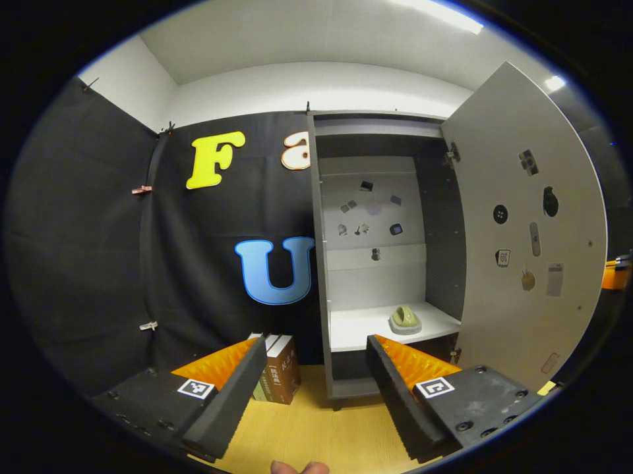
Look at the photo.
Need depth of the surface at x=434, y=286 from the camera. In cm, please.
62.5 cm.

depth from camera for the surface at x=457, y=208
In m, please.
0.478 m.

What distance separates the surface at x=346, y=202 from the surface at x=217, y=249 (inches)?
22.8 in.

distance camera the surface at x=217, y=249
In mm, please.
841 mm.

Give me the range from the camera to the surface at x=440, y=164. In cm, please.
53.5 cm.

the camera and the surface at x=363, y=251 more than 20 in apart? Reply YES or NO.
YES.

